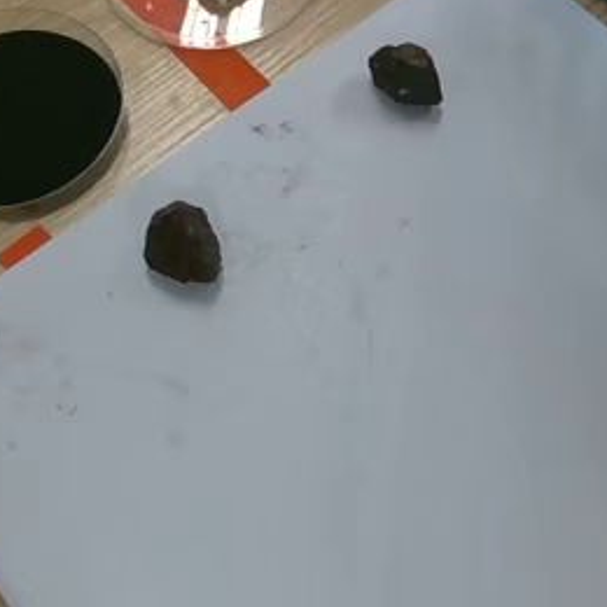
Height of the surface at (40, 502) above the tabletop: 0 centimeters.
